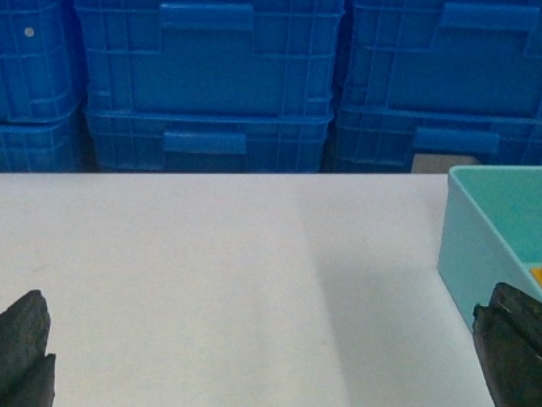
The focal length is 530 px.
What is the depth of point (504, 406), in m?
0.096
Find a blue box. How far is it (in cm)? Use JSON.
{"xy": [238, 47], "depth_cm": 61.1}
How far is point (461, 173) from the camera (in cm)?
44.8
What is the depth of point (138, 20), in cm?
59.7
